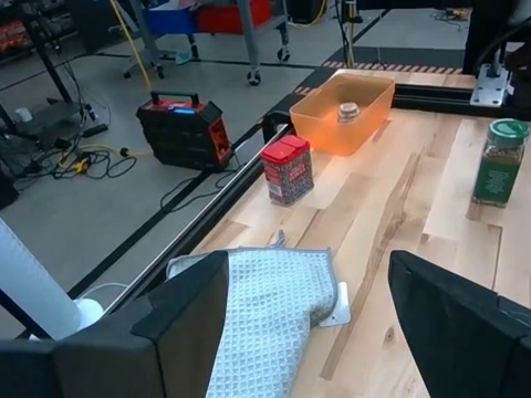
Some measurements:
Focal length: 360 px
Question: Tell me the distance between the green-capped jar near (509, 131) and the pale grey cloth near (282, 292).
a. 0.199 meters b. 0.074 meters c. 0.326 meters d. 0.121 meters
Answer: c

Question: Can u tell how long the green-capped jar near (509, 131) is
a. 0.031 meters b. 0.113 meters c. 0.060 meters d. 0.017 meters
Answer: b

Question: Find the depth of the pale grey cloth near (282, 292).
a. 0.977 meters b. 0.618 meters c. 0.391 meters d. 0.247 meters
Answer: c

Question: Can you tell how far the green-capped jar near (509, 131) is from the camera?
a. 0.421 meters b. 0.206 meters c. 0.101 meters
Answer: a

